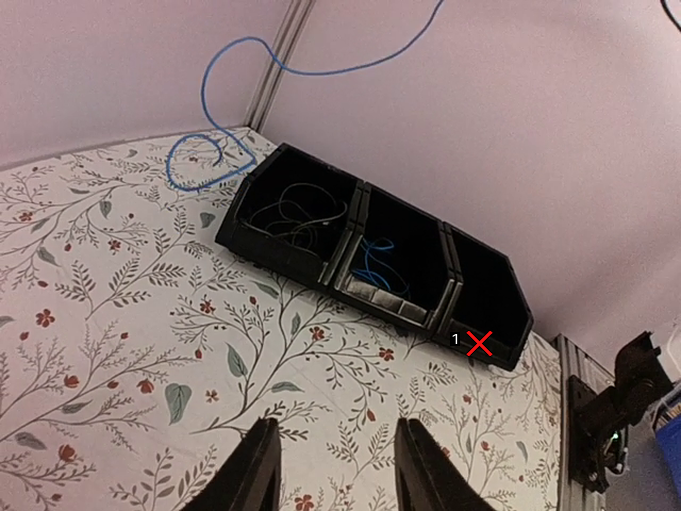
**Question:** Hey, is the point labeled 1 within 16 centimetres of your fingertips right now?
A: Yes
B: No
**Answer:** B: No

